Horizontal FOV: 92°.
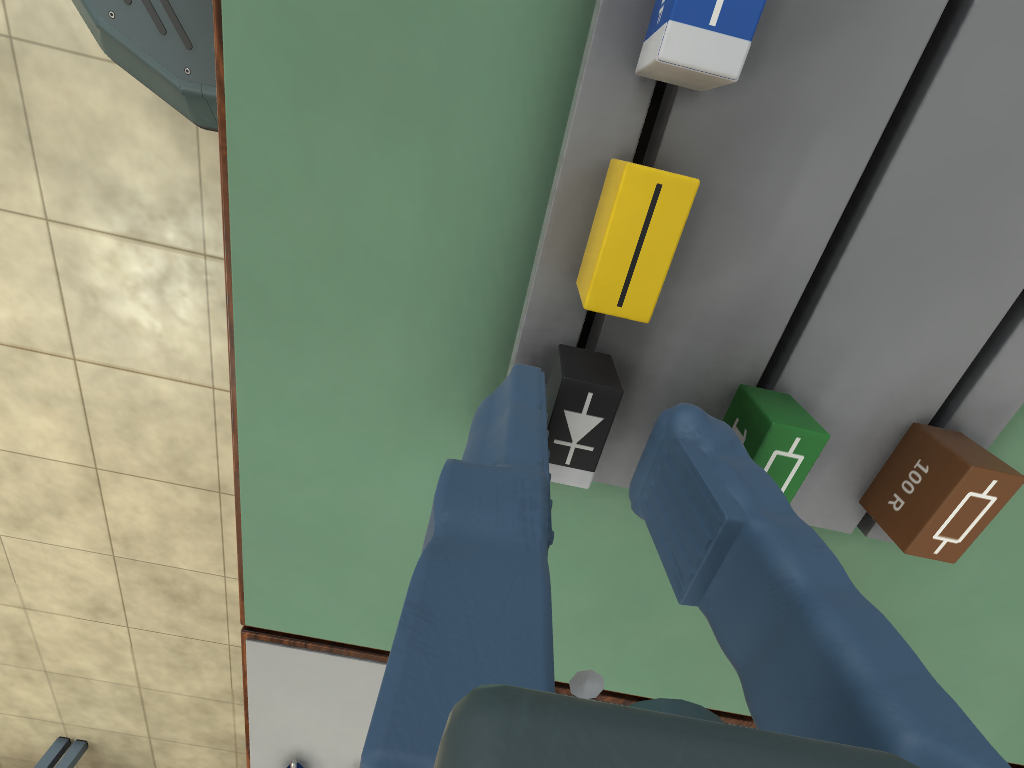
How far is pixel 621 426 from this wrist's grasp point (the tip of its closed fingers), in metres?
0.04

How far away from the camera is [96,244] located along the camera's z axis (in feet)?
3.17

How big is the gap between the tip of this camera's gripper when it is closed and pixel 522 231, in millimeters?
62

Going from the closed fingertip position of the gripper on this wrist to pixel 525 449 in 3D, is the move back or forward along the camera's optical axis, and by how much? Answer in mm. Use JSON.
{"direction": "back", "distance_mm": 47}

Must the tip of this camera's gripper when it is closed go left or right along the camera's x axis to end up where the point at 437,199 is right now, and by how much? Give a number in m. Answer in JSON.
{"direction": "left", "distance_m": 0.031}

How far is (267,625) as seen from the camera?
0.849ft

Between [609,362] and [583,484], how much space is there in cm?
3.9

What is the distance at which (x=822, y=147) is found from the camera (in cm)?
13.2

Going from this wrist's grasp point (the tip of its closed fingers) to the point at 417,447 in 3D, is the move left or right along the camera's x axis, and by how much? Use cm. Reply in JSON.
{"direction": "left", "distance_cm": 4.6}

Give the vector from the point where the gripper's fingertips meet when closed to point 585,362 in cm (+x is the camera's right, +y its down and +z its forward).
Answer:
(1.5, -1.6, 0.0)

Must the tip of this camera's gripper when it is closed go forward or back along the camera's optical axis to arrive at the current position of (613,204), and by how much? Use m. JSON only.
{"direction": "back", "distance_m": 0.033}

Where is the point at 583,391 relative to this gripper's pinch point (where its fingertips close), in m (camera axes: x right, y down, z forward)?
(0.013, -0.008, -0.012)

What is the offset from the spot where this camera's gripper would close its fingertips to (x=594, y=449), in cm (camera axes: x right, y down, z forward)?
(1.8, 1.0, -0.3)

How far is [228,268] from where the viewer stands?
6.95 inches

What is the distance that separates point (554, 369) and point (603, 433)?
26mm

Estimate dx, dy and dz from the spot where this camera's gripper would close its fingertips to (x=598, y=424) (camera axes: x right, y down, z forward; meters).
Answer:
(0.018, 0.002, -0.007)

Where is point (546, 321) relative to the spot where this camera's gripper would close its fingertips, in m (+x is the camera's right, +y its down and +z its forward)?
(0.004, -0.030, 0.007)

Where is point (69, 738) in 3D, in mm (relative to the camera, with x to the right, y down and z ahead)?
(-1584, 1269, 1764)

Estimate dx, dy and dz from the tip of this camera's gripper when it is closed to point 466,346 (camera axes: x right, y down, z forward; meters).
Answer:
(-0.024, -0.024, 0.034)

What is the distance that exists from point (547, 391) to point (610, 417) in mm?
27
